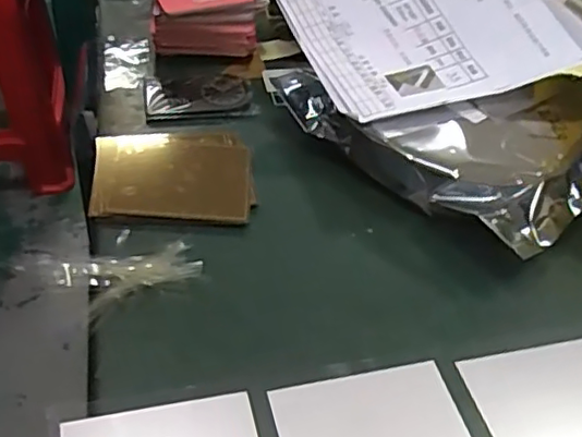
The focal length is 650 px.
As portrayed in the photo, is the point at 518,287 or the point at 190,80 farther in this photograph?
the point at 190,80

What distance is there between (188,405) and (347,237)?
158mm

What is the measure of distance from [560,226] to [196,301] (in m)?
0.240

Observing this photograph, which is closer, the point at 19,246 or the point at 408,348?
the point at 408,348

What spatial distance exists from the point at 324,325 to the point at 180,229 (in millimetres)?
116

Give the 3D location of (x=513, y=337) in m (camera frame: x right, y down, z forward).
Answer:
(0.132, 0.070, 0.406)

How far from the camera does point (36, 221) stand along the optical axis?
141.2 cm

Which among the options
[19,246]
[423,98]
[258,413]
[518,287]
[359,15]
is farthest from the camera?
[19,246]

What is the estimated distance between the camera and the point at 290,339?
38.5cm

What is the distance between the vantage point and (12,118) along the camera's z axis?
139.1 cm

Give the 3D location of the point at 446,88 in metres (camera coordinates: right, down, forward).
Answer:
(0.113, -0.096, 0.488)

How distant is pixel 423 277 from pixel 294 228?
0.089m

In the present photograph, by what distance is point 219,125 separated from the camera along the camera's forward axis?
51.1 cm

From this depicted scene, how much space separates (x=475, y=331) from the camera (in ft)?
1.329

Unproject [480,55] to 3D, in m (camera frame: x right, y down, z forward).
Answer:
(0.141, -0.124, 0.501)

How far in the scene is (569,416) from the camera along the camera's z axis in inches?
14.92

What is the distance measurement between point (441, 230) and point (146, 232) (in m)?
0.203

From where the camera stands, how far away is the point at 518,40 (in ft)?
1.656

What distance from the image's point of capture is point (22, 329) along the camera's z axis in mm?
1196

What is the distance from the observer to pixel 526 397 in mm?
384

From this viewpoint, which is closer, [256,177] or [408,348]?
[408,348]

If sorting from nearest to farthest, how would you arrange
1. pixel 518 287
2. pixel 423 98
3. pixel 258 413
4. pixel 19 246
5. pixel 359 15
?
1. pixel 258 413
2. pixel 518 287
3. pixel 423 98
4. pixel 359 15
5. pixel 19 246

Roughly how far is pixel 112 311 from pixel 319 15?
29.6 cm
